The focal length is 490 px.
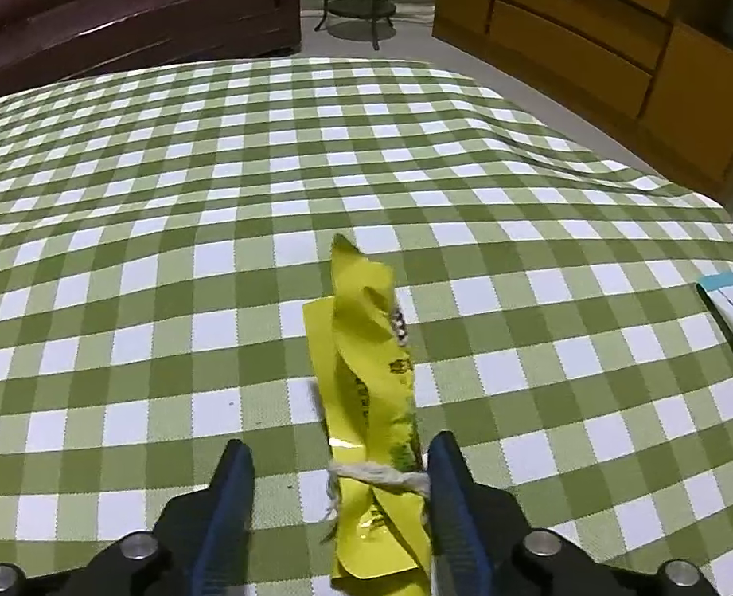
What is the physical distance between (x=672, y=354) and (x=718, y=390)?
0.078ft

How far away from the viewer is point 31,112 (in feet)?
0.957

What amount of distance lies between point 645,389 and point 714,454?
0.115 ft

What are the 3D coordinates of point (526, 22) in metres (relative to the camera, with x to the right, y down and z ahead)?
(0.570, -0.970, 1.465)

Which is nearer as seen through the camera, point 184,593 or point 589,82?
point 184,593

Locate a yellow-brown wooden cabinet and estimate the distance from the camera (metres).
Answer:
[611, 27], 1.210 metres

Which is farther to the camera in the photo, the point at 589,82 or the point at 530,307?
the point at 589,82

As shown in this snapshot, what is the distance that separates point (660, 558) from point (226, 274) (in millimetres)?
164

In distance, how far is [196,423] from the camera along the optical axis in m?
0.128

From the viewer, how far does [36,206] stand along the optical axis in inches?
8.17

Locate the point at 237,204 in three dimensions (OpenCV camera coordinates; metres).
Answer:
(-0.053, -0.040, 0.198)

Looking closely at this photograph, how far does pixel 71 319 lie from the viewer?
0.149 m

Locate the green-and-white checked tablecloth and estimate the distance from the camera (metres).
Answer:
(54, 290), 0.157 metres

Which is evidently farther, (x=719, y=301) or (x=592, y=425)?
(x=719, y=301)

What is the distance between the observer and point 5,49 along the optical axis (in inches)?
42.23

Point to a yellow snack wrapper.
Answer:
[372,425]

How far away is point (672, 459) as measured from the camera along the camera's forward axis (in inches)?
4.95

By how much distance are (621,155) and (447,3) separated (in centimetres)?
93.7

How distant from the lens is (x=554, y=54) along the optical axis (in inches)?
56.99

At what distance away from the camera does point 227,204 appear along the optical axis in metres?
0.201
